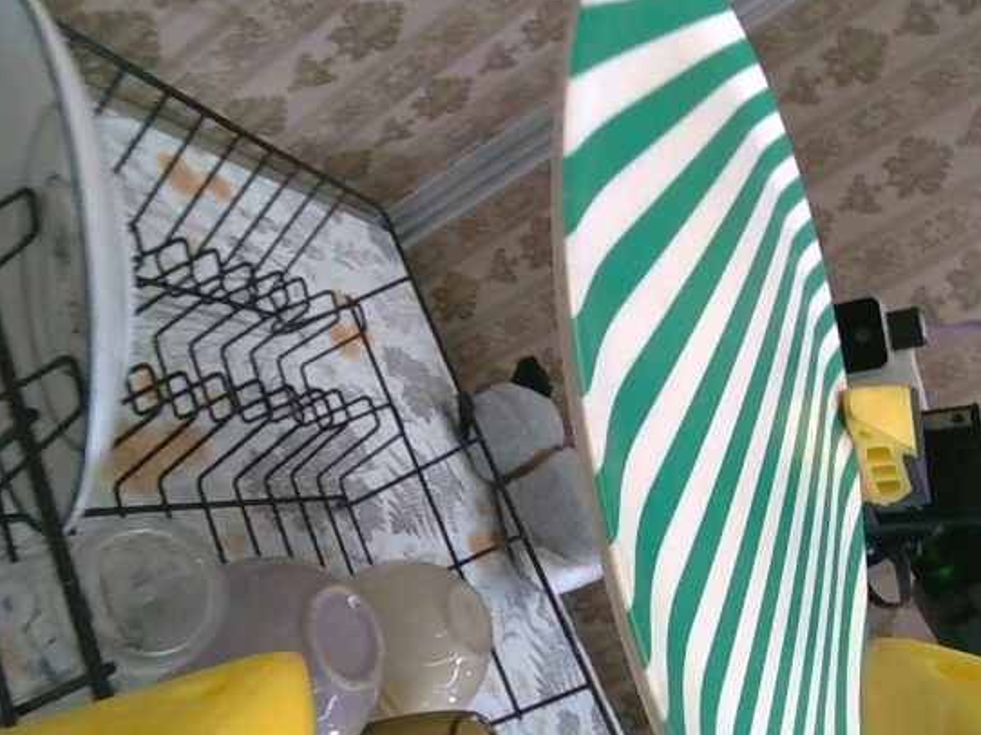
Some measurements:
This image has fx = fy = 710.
Operator: Tell me how to nudge the arm so it's aiming right at the plate at x=26, y=147.
Robot: left 21.1 cm, up 4.9 cm
Operator: The round lilac bowl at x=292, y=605: nearer than 12 cm to the end effector's fingertips? Reply YES or NO.
Robot: NO
Operator: How far ahead of your fingertips is the plate at x=26, y=147, counting only the way the gripper faces?
Robot: approx. 21.7 cm
